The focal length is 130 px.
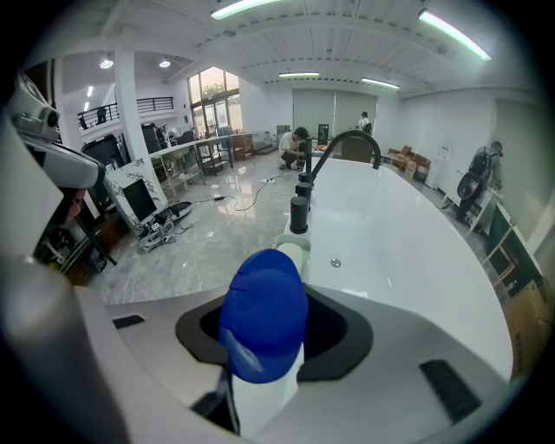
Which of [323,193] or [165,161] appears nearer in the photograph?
[323,193]

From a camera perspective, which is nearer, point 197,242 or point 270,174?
point 197,242

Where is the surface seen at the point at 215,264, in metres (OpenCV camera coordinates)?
(-0.465, 0.337, 0.889)

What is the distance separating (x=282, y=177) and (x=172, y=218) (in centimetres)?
179.4

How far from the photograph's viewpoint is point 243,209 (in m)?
1.462

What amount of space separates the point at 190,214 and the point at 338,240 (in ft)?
5.354

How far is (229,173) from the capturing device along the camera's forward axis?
2.648m

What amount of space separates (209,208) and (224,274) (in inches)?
39.13

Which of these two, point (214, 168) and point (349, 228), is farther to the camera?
point (214, 168)

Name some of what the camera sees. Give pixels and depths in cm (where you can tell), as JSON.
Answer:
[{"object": "blue rounded cap", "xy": [262, 330]}, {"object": "black curved tap", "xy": [354, 133], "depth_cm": 36.9}]

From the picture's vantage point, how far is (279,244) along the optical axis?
0.920 feet

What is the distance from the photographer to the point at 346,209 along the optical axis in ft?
3.801

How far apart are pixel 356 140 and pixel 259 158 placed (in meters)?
2.829

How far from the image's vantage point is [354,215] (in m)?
1.134

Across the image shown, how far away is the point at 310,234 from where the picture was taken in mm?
322

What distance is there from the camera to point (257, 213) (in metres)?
1.383

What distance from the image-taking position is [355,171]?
975mm

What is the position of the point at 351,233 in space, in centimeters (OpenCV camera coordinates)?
(59.4, 11.9, 96.7)
